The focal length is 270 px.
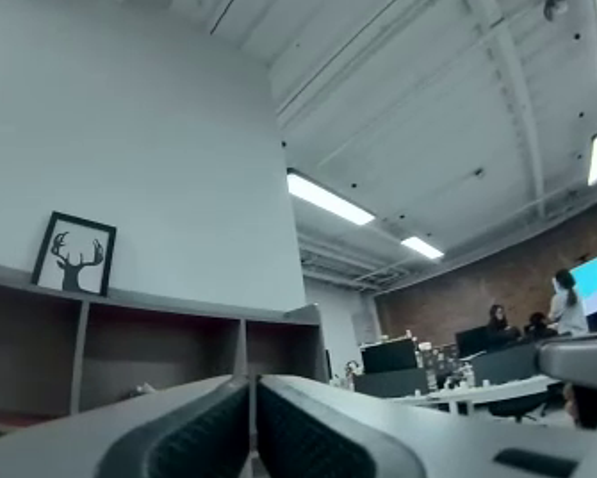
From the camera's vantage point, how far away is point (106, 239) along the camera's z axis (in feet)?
1.66

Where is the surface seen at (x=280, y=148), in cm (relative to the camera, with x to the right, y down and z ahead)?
(-7.6, -42.0, 121.6)

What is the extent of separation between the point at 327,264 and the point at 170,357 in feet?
12.34

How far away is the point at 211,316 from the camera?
19.73 inches

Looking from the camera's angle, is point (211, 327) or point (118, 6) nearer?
point (211, 327)

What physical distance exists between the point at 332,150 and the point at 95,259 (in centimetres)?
221.0

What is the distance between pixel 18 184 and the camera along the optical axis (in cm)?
39.7

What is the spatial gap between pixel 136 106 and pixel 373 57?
1.58 metres

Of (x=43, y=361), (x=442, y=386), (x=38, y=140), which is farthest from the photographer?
(x=442, y=386)

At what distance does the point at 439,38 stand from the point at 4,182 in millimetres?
2318

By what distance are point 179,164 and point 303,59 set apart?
131.0cm

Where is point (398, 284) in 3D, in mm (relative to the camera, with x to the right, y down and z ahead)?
(1904, 854, 5068)

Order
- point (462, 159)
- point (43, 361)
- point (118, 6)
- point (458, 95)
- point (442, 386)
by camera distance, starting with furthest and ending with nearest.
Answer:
point (462, 159) → point (442, 386) → point (458, 95) → point (118, 6) → point (43, 361)

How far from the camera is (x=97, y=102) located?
621 millimetres

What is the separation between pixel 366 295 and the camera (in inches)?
198.57

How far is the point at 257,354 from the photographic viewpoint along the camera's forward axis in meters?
0.68

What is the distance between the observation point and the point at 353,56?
1.59 m

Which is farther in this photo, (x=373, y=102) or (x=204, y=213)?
(x=373, y=102)

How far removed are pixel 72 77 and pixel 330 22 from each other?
1443mm

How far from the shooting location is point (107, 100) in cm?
65.2

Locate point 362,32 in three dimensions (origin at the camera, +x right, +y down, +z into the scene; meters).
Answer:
(0.446, -1.273, 1.453)

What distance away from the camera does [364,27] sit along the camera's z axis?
142.4 cm

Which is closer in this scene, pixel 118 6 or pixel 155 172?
pixel 155 172
